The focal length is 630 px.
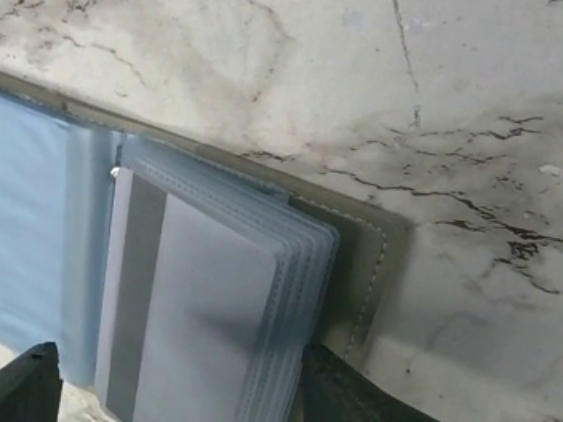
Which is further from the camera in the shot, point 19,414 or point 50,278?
point 50,278

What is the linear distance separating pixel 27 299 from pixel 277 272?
0.345 ft

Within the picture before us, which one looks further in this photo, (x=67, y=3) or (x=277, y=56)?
(x=67, y=3)

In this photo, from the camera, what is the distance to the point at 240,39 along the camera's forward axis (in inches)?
6.07

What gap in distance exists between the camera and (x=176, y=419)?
17.6cm

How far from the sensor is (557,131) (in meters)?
0.13

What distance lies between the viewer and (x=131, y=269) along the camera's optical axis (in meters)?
0.17

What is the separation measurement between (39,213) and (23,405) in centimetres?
8.9

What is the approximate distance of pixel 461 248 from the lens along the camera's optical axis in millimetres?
147

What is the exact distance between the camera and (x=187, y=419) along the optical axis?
173 mm

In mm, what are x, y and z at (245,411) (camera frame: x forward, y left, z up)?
(160, 9, -53)

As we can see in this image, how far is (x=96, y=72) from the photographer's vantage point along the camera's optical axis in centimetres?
17.5

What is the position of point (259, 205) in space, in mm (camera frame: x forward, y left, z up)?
(151, 5, 1)

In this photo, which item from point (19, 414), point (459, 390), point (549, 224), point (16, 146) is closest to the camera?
point (19, 414)

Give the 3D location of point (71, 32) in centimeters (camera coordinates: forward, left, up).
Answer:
(17.5, 5.9, 5.0)

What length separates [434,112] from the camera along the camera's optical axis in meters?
0.14

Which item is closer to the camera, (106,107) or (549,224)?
(549,224)

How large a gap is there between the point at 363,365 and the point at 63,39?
0.12 meters

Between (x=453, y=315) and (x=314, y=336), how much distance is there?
0.04 meters

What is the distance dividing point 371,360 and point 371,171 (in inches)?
2.00

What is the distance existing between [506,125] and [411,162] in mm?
21

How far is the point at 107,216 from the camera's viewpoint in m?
0.18

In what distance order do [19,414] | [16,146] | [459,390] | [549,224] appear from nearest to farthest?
[19,414]
[549,224]
[459,390]
[16,146]
